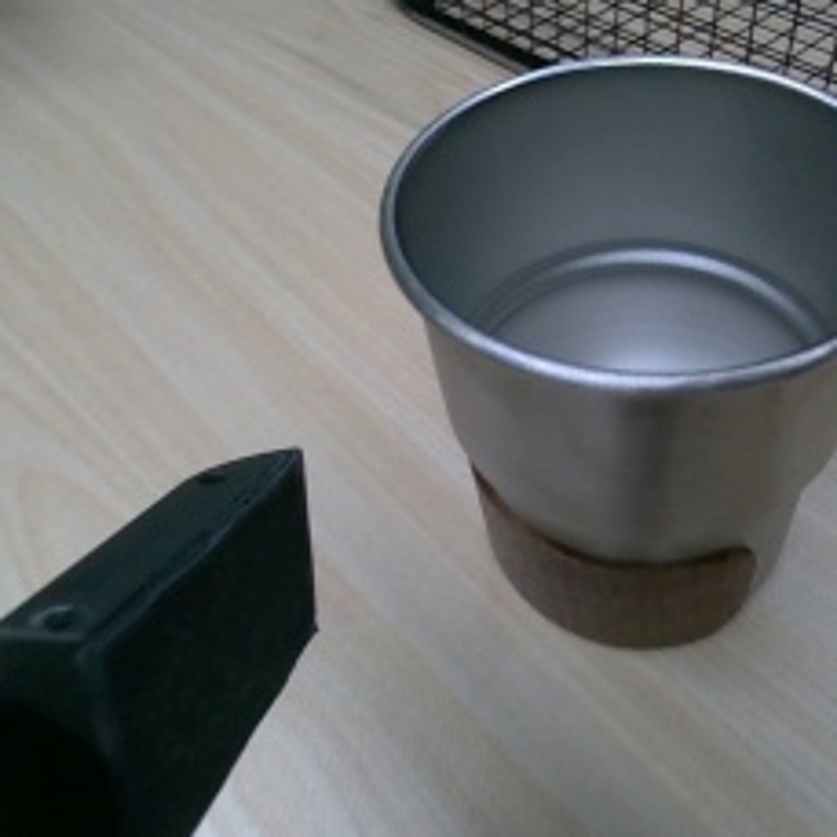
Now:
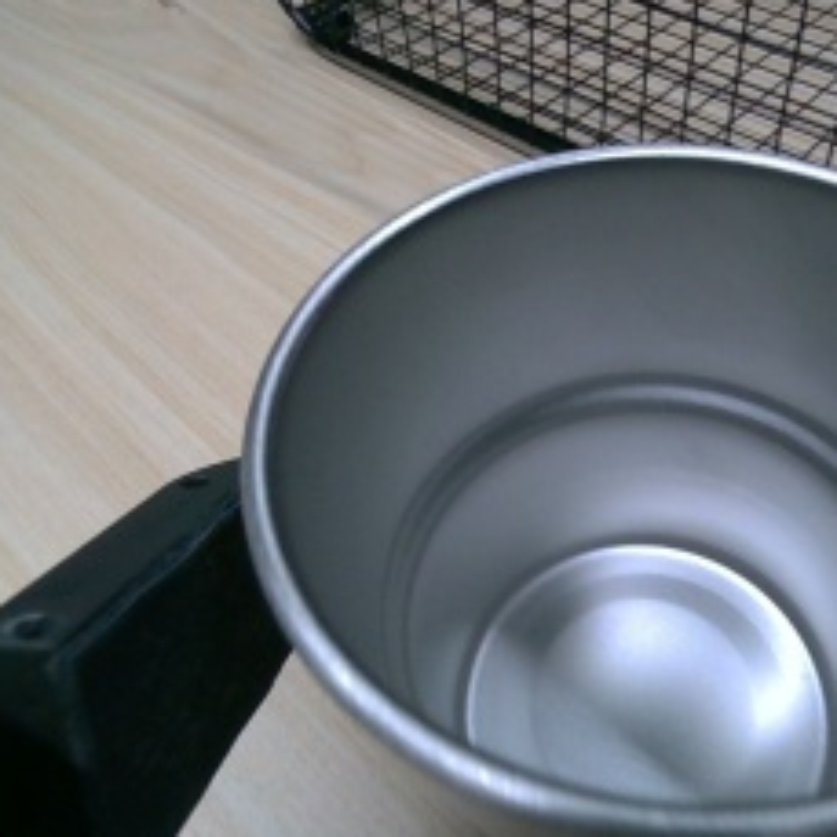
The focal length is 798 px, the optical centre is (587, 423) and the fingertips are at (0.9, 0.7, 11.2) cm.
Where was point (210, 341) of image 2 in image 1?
[315, 238]
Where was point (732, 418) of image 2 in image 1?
[710, 271]
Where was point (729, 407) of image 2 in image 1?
[703, 267]
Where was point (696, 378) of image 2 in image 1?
[681, 243]
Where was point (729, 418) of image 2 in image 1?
[707, 271]
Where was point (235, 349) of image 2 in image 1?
[336, 244]
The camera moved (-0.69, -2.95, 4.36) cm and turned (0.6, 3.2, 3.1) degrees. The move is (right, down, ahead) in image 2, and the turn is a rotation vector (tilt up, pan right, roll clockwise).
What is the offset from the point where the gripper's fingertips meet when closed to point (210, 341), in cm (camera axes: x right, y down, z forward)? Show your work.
Same point in image 1: (315, 238)
Lens distortion: small
With the camera's turn undone = (315, 238) rotated by (-0.6, -3.2, -3.1) degrees = (255, 259)
Shift in y = 259 − 341 = -82 px
Pixels from centre = 259 − 423 = -164 px
Depth = (focal length × move down − pixels from centre × move ahead) / shift = (798 × (-2.95) − (-164) × 4.36) / (-82) = (-2354.1 − (-715.04)) / (-82) = -1639.06 / (-82) = 20.0 cm
Right of the camera = (x − centre x) × depth / focal length = (210 − 587) × 20.0 / 798 = -9.4 cm
Down from the camera = (y − centre y) × depth / focal length = (341 − 423) × 20.0 / 798 = -2.1 cm
Offset = (right, down, depth) − fingertips = (-9.4, -2.1, 20.0) − (0.9, 0.7, 11.2) = (-10.3, -2.8, 8.8) cm
Would the fingertips close on that exact spot? no
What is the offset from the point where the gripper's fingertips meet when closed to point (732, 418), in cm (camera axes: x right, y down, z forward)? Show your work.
Same point in image 1: (710, 271)
Lens distortion: small
With the camera's turn undone = (710, 271) rotated by (-0.6, -3.2, -3.1) degrees = (656, 275)
Shift in y = 275 − 418 = -143 px
Pixels from centre = 275 − 423 = -148 px
Depth = (focal length × move down − pixels from centre × move ahead) / shift = (798 × (-2.95) − (-148) × 4.36) / (-143) = (-2354.1 − (-645.28)) / (-143) = -1708.82 / (-143) = 11.9 cm
Right of the camera = (x − centre x) × depth / focal length = (732 − 587) × 11.9 / 798 = 2.2 cm
Down from the camera = (y − centre y) × depth / focal length = (418 − 423) × 11.9 / 798 = -0.1 cm
Offset = (right, down, depth) − fingertips = (2.2, -0.1, 11.9) − (0.9, 0.7, 11.2) = (1.3, -0.8, 0.7) cm
Would the fingertips close on that exact spot? maybe
